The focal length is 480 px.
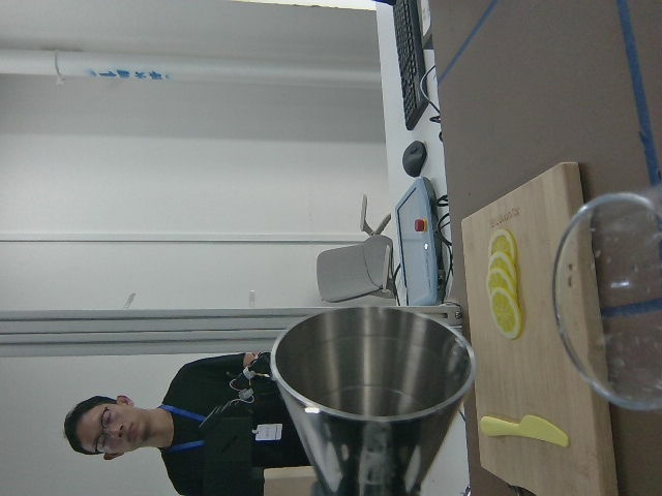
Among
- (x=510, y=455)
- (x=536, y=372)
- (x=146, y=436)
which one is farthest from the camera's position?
(x=146, y=436)

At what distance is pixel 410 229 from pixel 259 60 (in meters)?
1.66

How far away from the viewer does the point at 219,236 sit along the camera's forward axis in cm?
262.9

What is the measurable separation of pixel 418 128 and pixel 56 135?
2267mm

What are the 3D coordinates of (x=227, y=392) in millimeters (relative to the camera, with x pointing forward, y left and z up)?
(1721, 374, -506)

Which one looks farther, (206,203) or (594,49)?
(206,203)

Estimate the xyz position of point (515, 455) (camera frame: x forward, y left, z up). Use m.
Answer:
(0.539, -0.206, -0.229)

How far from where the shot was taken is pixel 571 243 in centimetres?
44.6

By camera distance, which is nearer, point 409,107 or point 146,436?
point 409,107

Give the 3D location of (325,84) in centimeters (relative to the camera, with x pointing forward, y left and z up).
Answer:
(255.9, 3.3, 88.7)

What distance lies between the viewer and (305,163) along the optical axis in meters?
2.75

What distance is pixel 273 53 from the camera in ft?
8.11

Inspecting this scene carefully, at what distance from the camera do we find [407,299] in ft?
4.04

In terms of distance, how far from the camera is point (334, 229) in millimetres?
2707

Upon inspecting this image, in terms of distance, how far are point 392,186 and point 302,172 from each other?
137.7cm

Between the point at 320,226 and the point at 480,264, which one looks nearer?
the point at 480,264

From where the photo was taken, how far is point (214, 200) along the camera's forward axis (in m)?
2.67

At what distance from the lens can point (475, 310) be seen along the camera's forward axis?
639mm

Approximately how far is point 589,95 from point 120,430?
1759 millimetres

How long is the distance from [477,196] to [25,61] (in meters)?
2.53

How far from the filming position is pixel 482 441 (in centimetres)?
61.9

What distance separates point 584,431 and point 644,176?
225 mm

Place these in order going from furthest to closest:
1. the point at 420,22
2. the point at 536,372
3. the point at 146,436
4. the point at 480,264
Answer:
the point at 146,436 → the point at 420,22 → the point at 480,264 → the point at 536,372
